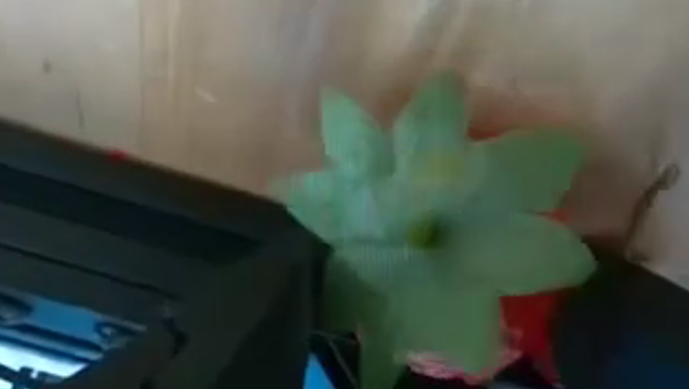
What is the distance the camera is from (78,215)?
120mm

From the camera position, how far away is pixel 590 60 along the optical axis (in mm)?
84

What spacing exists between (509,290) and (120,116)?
0.219ft

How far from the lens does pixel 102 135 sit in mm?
122

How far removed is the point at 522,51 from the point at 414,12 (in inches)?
0.55

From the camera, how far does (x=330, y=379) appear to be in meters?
0.115

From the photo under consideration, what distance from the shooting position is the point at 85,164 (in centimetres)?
12.2

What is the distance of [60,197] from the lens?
0.120 m

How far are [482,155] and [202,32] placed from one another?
0.040 meters

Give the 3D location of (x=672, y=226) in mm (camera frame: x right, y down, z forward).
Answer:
(51, 5, 110)

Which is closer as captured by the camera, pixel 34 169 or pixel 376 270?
pixel 376 270

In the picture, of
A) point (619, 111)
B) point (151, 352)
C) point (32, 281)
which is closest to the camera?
point (151, 352)

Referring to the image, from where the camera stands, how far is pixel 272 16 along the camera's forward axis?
0.089 metres

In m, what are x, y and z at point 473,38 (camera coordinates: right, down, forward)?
(0.016, -0.019, 0.085)

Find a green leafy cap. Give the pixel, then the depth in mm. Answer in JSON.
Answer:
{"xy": [447, 244], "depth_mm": 94}

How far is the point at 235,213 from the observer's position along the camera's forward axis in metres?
0.125

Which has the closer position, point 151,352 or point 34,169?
point 151,352
